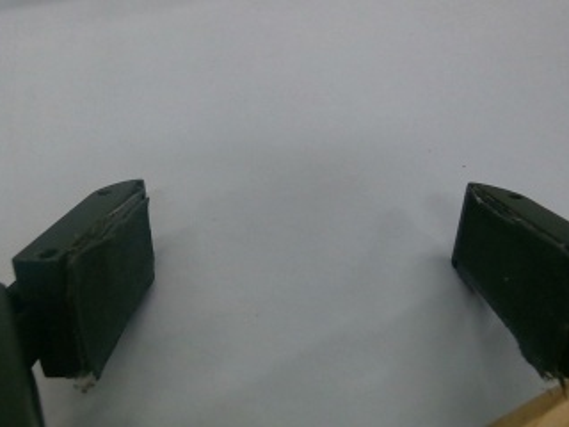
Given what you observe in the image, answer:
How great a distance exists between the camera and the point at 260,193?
121 millimetres

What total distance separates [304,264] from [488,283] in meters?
0.045

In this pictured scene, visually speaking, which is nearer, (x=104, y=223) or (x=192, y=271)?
(x=104, y=223)

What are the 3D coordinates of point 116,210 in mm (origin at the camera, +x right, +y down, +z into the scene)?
(-34, -1, 78)

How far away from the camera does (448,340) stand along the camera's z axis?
0.098 meters

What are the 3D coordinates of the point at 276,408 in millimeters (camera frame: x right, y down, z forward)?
(-2, 45, 88)

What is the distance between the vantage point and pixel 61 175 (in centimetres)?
12.2

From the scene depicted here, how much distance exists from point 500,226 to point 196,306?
75mm

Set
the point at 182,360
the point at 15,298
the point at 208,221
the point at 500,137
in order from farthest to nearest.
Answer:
the point at 500,137, the point at 208,221, the point at 182,360, the point at 15,298

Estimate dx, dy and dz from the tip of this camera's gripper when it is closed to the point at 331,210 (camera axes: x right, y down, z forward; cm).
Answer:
(0.6, -0.3, 0.7)

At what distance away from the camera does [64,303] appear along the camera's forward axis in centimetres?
6.1

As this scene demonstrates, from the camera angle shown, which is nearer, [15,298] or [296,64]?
[15,298]

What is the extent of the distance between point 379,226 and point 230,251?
45 mm

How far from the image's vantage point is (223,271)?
0.349 feet

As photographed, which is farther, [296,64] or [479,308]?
[296,64]

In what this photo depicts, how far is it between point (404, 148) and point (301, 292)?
0.210 ft

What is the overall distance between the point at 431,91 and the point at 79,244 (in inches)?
5.32

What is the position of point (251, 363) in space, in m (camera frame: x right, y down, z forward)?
(-0.008, 0.036, 0.093)

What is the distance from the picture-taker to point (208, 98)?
0.143 m

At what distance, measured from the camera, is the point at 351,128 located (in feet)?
0.450

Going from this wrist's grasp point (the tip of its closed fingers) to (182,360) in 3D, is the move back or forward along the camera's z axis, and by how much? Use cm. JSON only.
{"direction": "back", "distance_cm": 1.8}

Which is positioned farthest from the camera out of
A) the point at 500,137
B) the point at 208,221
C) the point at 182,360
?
the point at 500,137

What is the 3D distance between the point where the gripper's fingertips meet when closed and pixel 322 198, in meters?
0.012

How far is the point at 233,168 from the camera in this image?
126 mm

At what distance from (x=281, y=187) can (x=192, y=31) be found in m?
0.092

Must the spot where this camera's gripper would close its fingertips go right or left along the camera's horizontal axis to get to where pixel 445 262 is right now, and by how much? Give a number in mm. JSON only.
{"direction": "right", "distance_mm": 38}

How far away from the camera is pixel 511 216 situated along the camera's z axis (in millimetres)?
81
